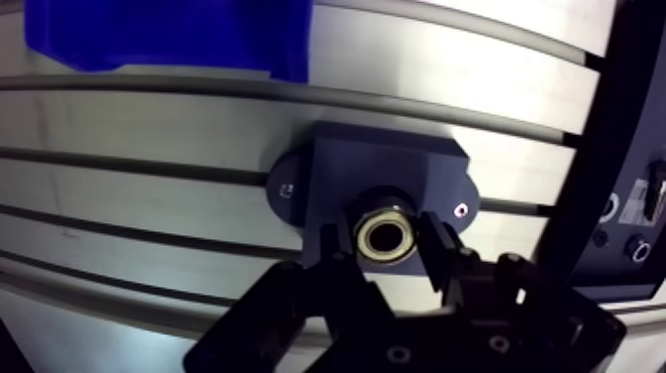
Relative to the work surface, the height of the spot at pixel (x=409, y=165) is 2.5 cm.
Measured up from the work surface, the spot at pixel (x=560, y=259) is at 1.8 cm.
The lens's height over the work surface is 18.4 cm.
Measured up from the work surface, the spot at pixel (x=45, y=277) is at 0.0 cm.
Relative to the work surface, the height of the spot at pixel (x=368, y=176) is 2.6 cm.
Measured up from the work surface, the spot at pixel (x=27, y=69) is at 0.0 cm.
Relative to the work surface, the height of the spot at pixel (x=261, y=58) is 4.3 cm.
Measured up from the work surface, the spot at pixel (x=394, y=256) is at 4.2 cm.
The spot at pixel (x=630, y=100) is 2.2 cm above the work surface.
